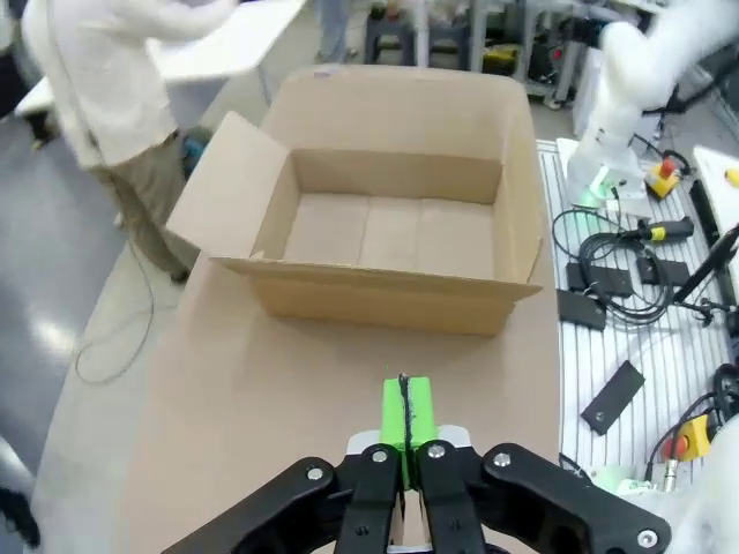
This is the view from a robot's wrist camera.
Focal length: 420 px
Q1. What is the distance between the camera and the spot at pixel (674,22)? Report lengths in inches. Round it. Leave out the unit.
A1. 19

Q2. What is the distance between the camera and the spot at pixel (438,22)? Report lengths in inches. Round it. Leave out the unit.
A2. 88

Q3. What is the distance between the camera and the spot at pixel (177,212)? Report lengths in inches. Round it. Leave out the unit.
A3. 19

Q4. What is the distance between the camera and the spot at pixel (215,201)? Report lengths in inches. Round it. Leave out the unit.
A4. 21

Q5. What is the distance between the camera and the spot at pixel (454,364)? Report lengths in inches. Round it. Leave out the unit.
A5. 22

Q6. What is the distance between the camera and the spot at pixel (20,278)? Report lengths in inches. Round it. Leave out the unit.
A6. 71

